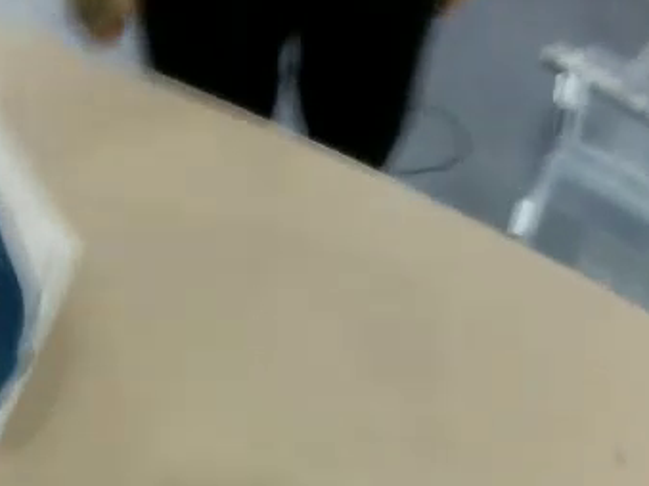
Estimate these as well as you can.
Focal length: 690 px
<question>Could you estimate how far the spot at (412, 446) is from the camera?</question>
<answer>Somewhere near 51.4 cm.</answer>
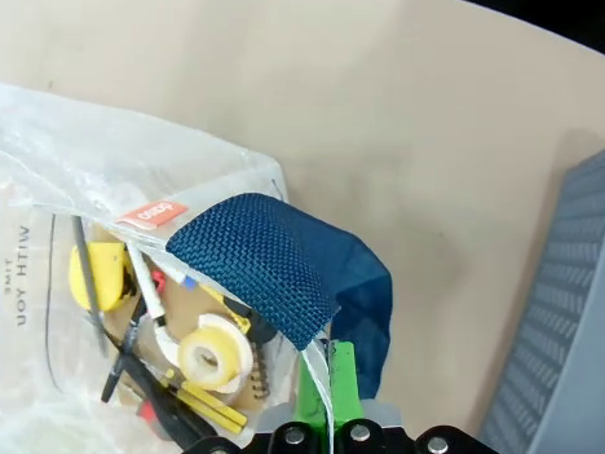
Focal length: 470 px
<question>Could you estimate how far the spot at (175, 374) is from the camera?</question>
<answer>Somewhere near 35.2 cm.</answer>
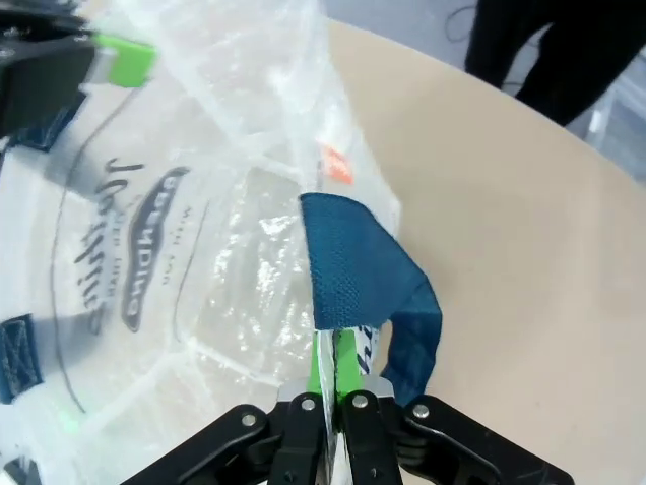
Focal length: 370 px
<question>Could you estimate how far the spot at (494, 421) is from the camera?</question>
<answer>Somewhere near 32.7 cm.</answer>
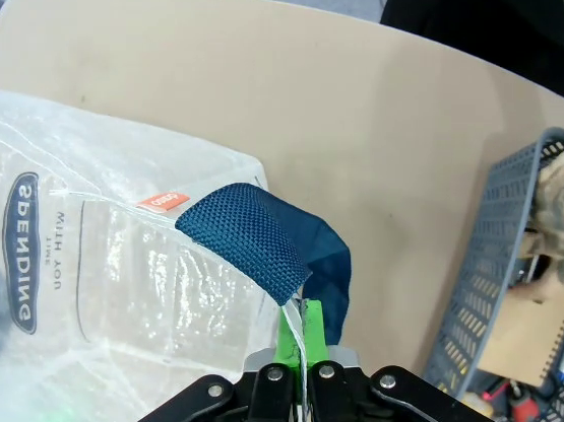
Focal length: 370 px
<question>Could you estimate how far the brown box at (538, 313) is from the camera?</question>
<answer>Somewhere near 30.1 cm.</answer>
